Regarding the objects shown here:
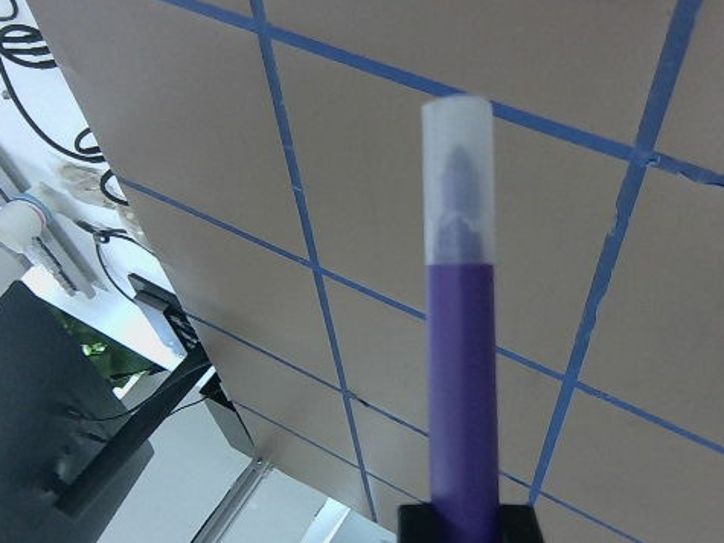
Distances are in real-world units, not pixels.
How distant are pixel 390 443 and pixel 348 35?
57.8 centimetres

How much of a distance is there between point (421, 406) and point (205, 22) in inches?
17.14

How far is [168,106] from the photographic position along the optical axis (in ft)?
1.883

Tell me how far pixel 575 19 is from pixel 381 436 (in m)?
0.638

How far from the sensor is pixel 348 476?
108.3cm

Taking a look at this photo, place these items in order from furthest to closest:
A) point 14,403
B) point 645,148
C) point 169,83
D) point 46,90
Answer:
point 14,403, point 46,90, point 169,83, point 645,148

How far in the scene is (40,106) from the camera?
82.0 centimetres

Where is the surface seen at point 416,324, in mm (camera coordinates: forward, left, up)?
(612, -48, -46)

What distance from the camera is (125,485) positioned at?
125.0cm

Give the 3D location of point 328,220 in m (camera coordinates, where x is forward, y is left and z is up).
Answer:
(0.567, 0.026, 0.041)

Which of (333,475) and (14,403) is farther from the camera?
(333,475)

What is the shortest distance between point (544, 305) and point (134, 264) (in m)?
0.807

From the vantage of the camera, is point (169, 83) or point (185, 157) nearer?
point (169, 83)

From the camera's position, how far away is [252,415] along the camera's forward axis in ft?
3.674

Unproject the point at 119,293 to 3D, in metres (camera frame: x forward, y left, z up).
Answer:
(1.281, 0.427, -0.040)

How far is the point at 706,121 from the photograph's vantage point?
0.321 meters

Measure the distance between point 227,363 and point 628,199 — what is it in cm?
71.8

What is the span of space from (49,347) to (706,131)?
36.91 inches

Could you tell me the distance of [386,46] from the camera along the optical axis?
0.400 m

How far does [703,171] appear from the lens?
34.1cm

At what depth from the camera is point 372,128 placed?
45.6 cm

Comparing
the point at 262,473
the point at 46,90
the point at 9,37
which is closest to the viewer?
the point at 9,37
